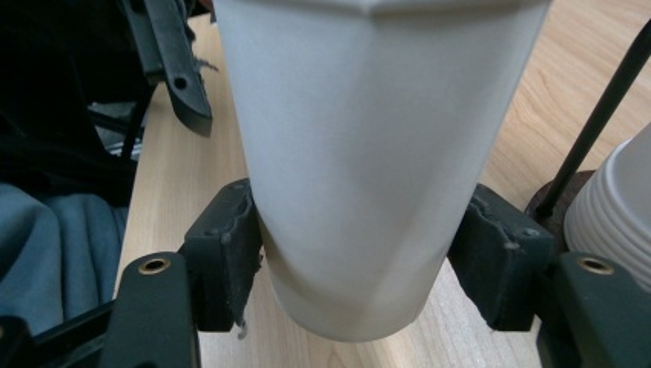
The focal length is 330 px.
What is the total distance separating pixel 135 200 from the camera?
0.840ft

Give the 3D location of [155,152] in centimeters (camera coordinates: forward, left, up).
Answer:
(28.7, 14.6, 2.7)

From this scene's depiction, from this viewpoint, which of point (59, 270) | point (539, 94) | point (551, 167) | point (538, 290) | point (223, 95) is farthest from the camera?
point (223, 95)

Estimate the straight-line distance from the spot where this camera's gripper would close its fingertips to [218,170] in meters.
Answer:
0.177

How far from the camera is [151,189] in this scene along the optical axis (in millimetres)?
261

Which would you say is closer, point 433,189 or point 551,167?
point 433,189

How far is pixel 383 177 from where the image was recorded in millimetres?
58

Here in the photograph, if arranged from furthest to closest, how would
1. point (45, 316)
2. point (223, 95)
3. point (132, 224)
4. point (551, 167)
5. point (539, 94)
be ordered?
point (223, 95), point (539, 94), point (132, 224), point (551, 167), point (45, 316)

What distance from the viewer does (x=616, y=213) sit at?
139mm

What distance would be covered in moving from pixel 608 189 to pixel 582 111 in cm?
13.8

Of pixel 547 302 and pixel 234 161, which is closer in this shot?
pixel 547 302

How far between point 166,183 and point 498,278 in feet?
0.823

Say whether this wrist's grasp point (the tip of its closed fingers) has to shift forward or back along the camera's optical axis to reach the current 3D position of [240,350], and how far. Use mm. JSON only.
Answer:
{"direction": "forward", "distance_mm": 64}

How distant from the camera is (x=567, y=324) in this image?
2.43 inches

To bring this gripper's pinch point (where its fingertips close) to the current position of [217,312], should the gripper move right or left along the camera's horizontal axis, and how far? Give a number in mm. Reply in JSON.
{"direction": "left", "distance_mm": 32}

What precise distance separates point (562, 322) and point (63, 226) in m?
0.285

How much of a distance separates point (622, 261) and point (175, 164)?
0.944 ft

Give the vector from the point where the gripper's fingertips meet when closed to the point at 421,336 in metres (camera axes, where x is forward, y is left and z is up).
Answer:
(0.056, -0.040, -0.071)

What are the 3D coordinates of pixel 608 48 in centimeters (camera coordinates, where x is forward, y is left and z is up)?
(28.9, -24.7, 11.8)

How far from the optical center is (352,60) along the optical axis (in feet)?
0.147

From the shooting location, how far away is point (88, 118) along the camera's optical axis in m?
0.385

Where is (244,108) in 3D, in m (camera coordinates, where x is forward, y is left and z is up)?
(0.062, 0.015, 0.014)

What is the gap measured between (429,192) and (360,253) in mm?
20

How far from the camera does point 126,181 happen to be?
0.318 metres

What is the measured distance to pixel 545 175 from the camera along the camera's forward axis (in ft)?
0.713
